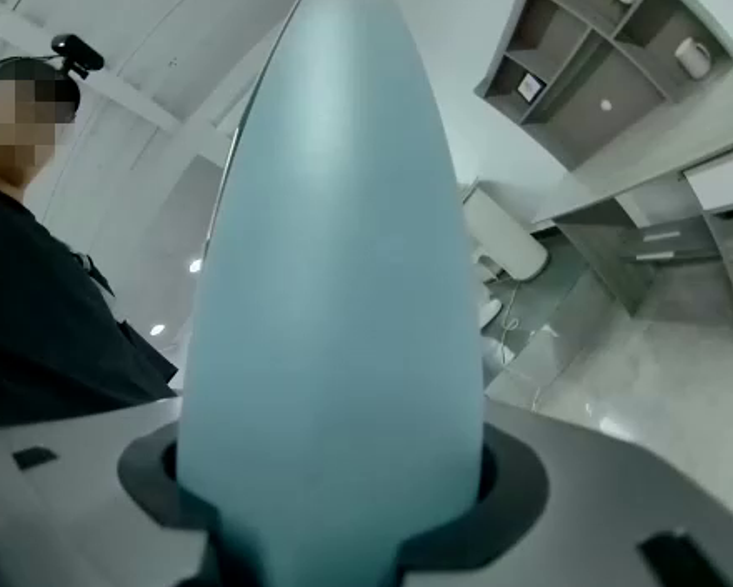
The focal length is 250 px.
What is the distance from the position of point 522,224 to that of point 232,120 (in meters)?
2.843

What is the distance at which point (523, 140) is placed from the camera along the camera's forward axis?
1290 millimetres

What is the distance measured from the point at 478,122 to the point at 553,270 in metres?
1.129

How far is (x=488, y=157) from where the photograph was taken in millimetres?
1669

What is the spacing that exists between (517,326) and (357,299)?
179.8cm

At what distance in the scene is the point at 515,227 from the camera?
1.765 m

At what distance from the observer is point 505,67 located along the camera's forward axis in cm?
86.3

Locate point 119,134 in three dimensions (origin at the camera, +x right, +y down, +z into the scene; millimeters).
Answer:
(-1687, -1070, 1013)

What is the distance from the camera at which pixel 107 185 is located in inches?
47.11

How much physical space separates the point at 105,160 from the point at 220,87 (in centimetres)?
102.4

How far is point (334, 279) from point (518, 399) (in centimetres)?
162.7

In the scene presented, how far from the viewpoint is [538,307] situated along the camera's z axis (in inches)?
58.34

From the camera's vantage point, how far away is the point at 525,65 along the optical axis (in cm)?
70.5

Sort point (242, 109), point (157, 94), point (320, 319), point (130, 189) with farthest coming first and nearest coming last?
point (242, 109), point (130, 189), point (157, 94), point (320, 319)

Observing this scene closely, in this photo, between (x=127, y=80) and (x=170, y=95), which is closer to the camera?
(x=127, y=80)

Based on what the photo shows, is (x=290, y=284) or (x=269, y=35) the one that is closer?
(x=290, y=284)

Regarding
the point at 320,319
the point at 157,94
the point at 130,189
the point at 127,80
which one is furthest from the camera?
the point at 130,189

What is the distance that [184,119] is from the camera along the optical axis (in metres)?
1.270

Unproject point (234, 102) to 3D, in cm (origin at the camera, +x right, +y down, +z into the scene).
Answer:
(-112.5, -167.0, 162.6)

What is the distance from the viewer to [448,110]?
4.909 ft

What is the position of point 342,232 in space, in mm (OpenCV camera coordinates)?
(-6, -16, 64)

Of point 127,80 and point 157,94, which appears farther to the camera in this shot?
point 157,94

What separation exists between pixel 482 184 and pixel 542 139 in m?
1.028
